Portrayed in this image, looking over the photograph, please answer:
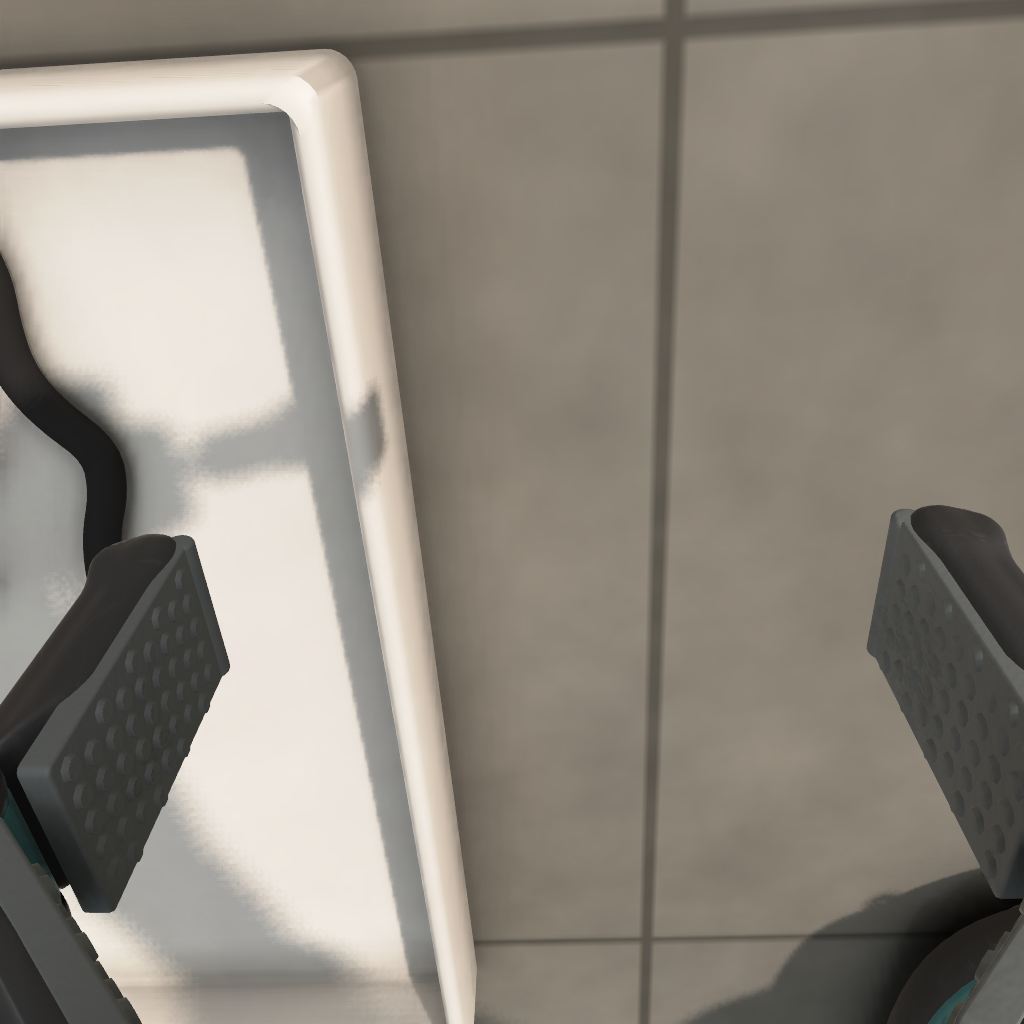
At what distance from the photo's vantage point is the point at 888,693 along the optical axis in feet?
1.570

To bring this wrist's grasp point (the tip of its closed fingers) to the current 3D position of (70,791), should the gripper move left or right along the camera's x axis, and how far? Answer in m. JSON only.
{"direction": "left", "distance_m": 0.051}

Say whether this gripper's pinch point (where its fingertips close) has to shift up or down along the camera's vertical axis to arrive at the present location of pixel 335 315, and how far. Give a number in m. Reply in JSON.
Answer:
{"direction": "up", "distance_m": 0.075}

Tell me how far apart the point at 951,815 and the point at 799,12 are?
1.409 feet

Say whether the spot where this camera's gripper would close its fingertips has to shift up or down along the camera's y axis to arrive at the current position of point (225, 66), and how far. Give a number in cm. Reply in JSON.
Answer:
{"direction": "up", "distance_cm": 15.0}

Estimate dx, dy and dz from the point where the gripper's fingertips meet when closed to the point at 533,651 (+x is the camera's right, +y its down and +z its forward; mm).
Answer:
(7, 59, 332)

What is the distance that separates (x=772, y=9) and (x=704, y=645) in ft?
0.919

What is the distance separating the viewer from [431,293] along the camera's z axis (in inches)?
14.56

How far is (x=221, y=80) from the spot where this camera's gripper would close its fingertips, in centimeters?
20.6

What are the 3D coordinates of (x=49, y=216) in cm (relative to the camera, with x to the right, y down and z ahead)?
(-17.2, -11.0, 34.6)

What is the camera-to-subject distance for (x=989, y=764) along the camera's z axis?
0.101 m

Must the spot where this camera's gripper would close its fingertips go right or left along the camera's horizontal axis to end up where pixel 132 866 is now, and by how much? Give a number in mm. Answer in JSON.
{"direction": "left", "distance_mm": 50}

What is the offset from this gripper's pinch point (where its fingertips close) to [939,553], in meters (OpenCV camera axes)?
(0.050, -0.006, -0.019)

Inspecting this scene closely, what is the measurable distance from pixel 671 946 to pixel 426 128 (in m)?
0.511

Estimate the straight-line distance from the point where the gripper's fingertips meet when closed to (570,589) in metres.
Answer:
0.313

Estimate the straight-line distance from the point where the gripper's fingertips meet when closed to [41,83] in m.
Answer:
0.248

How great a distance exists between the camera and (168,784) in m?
0.122

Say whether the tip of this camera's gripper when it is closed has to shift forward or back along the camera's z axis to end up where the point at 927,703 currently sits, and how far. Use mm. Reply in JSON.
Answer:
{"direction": "back", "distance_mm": 18}

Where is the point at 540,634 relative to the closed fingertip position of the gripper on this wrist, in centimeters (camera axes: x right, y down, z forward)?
(1.0, 5.0, 32.6)

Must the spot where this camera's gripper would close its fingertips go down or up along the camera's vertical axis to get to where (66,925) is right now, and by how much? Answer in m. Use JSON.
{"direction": "down", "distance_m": 0.024}
